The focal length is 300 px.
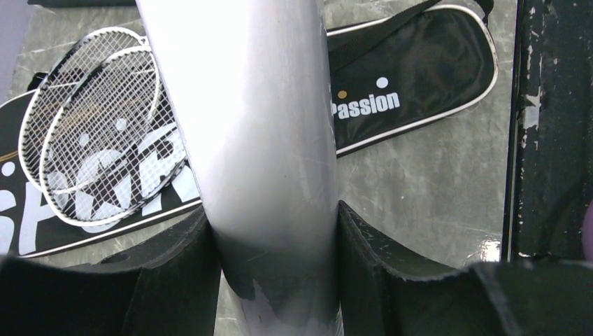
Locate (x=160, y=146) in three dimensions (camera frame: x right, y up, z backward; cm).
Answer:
(-16.1, 2.8, -35.7)

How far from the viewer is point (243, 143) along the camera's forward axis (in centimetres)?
9.1

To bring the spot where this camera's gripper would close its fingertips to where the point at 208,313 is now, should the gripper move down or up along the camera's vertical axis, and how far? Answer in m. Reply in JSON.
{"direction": "down", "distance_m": 0.035}

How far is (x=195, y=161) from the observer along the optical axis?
9.9 centimetres

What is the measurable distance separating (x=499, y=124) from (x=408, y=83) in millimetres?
86

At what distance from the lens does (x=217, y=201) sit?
0.10 metres

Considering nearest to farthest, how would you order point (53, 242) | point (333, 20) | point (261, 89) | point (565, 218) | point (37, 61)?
point (261, 89), point (565, 218), point (333, 20), point (53, 242), point (37, 61)

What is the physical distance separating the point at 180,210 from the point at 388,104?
0.794 feet

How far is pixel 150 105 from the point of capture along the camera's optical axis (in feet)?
1.22

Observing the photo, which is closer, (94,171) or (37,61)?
(94,171)

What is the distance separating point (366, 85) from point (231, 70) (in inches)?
9.00

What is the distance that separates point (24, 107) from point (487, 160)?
0.59 m

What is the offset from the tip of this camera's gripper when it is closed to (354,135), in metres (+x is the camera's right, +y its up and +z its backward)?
(0.061, 0.050, -0.132)

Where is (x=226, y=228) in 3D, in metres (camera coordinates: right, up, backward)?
(-0.024, -0.020, -0.106)

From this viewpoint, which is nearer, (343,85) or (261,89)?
(261,89)

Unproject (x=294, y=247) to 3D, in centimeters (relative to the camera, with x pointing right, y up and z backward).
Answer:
(0.0, -2.7, -10.7)

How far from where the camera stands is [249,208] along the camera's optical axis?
0.10 m

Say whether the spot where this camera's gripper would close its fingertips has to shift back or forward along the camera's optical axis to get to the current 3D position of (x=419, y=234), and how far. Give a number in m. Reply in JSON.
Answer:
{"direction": "forward", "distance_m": 0.116}

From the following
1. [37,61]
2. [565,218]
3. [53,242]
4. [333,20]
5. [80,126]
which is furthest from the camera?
[37,61]

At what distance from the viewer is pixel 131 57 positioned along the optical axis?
0.38m

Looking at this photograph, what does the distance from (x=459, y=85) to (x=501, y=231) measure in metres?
0.13

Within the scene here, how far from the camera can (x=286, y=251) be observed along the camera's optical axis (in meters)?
0.11

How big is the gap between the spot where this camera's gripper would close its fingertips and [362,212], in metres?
0.15

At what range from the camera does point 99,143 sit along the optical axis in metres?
0.39

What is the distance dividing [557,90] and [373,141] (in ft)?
0.51

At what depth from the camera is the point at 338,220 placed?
12.4 centimetres

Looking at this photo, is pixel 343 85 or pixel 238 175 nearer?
pixel 238 175
